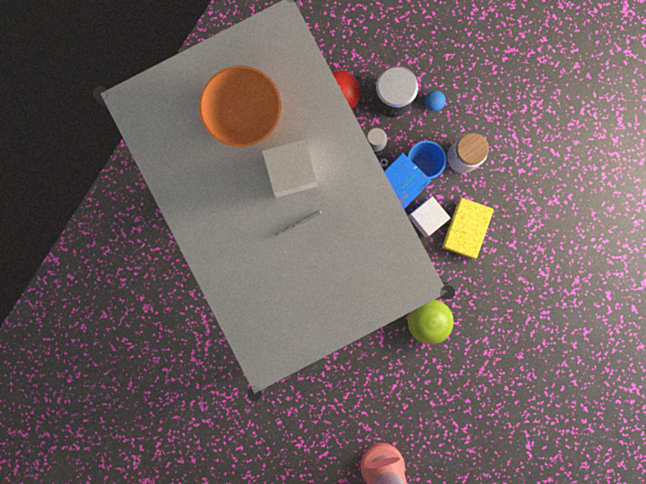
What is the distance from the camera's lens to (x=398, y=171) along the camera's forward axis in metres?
1.479

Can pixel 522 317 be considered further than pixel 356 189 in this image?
Yes

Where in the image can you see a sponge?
[467, 228]

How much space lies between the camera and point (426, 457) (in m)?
1.662

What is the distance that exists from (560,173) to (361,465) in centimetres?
65.7

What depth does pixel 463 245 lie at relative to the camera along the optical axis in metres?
1.645

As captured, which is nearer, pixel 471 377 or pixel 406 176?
pixel 406 176

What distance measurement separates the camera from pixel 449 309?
1.631 m

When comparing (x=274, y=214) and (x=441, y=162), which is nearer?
(x=274, y=214)

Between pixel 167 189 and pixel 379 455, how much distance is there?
0.766 metres

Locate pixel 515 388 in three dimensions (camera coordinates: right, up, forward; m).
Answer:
(0.359, -0.273, 1.669)

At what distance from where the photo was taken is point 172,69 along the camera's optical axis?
108.8 cm

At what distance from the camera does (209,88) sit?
3.482 feet

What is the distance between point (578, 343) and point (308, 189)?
811 mm

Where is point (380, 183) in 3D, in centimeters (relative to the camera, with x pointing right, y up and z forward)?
(7.0, 7.1, 108.1)

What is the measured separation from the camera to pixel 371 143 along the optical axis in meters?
1.601

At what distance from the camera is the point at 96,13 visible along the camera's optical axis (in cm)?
264.3

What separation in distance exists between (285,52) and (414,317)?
67.2 cm
